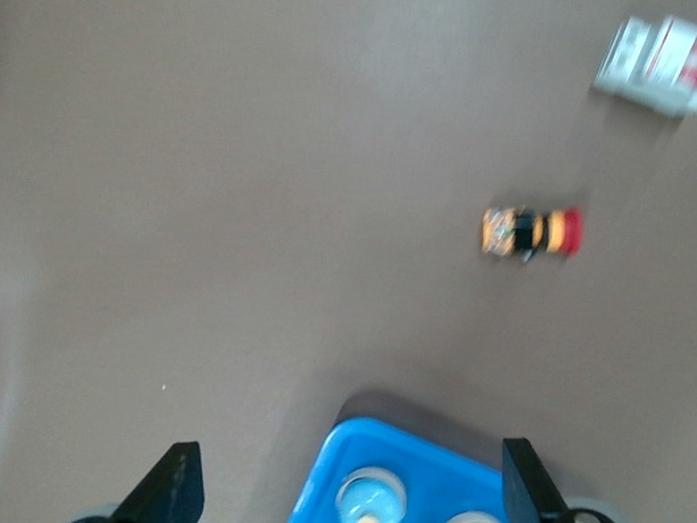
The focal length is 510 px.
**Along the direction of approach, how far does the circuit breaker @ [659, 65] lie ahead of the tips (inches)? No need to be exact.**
8 in.

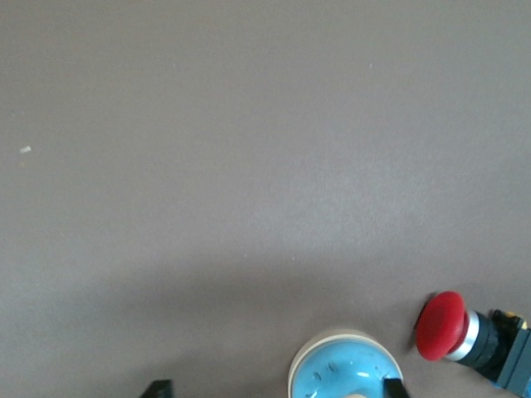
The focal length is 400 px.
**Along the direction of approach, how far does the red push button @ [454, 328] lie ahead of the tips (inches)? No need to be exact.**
1 in.

